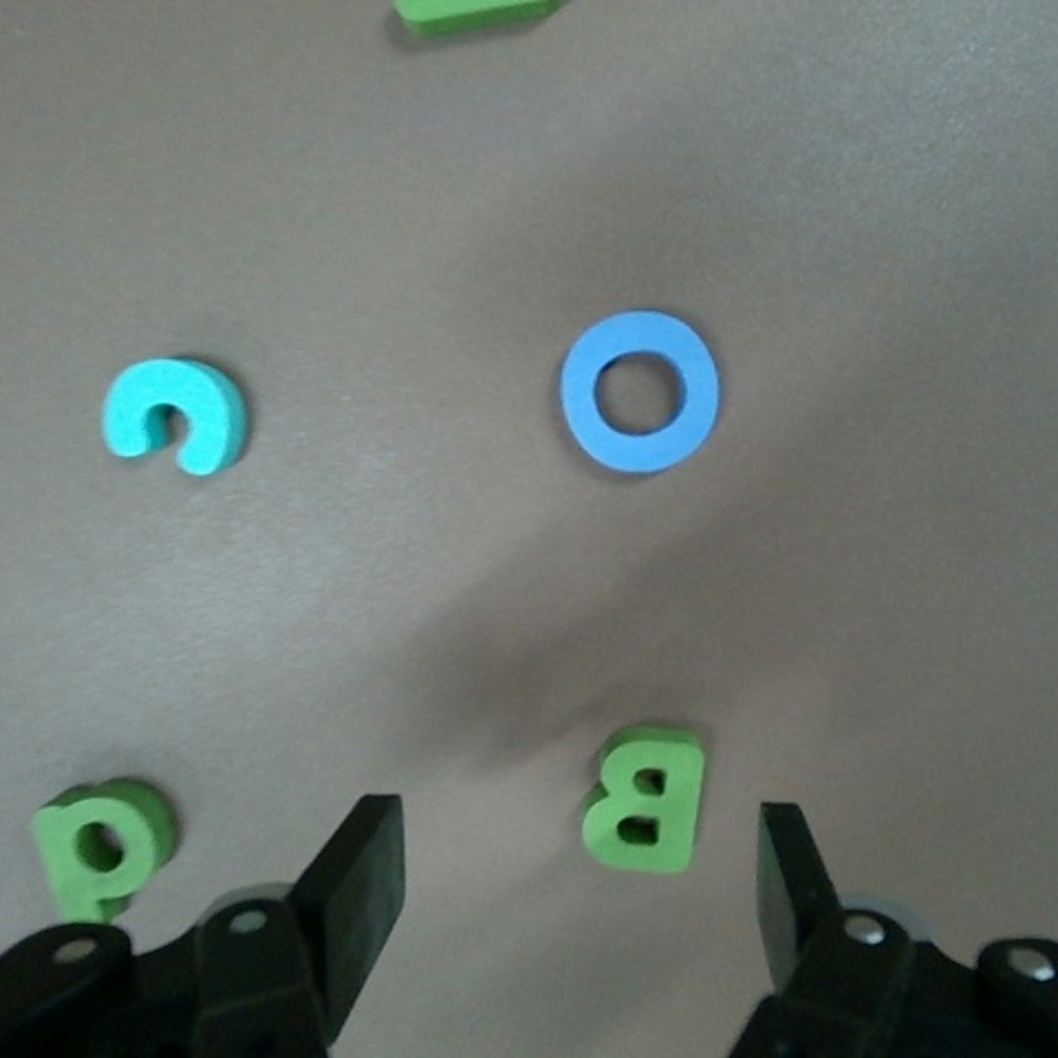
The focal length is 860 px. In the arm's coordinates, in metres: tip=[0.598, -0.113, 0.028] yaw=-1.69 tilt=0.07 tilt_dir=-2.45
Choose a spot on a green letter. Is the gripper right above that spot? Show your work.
Green letter: at (638, 825)
Going straight down, the gripper lands at: (581, 795)
Offset right in the picture ≈ 0.013 m
Offset up in the picture ≈ -0.009 m
Picture right, in the arm's axes = (cos(yaw), sin(yaw)) = (cos(-1.69), sin(-1.69)) = (-0.119, -0.993)
Picture up, in the arm's axes = (-sin(yaw), cos(yaw)) = (0.993, -0.119)
Move = offset right * picture right + offset up * picture up = 0.013 * (-0.119, -0.993) + (-0.009) * (0.993, -0.119) = (-0.010, -0.012) m
Goal = tip + move = (0.598, -0.113) + (-0.010, -0.012) = (0.588, -0.125) m
Length of the move = sqrt((-0.010)^2 + (-0.012)^2) = 0.016 m
Lined up (within 0.02 m)? 0.016 < 0.02, so yes
